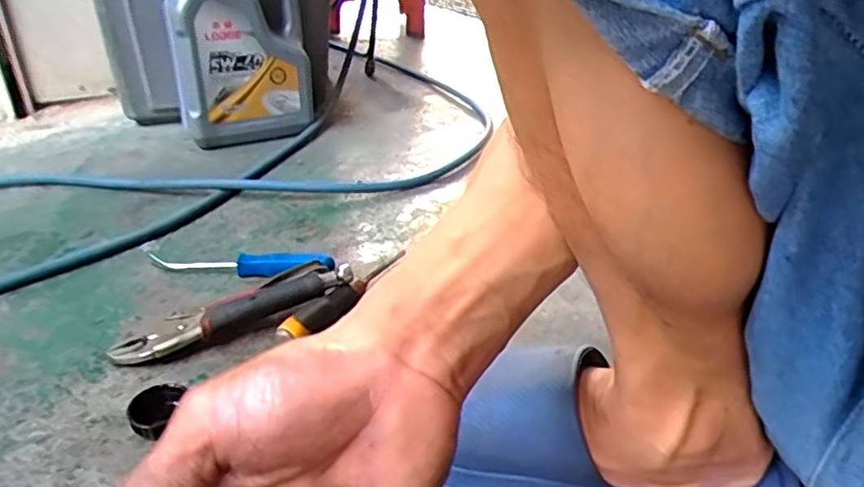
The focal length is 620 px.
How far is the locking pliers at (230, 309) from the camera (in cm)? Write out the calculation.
Opposite edges: (113, 363), (351, 269)
Real size parallel to the image plane ≈ 23.9 cm
Size in the image = √((351 - 113)² + (363 - 269)²) = 256 px
Depth = focal length × real size / size in the image = 620 × 23.9 / 256 = 57.9 cm
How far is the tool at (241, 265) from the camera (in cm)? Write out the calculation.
Opposite edges: (156, 265), (335, 265)
Real size parallel to the image plane ≈ 19.1 cm
Size in the image = 335 - 156 = 179 px
Depth = focal length × real size / size in the image = 620 × 19.1 / 179 = 66.2 cm
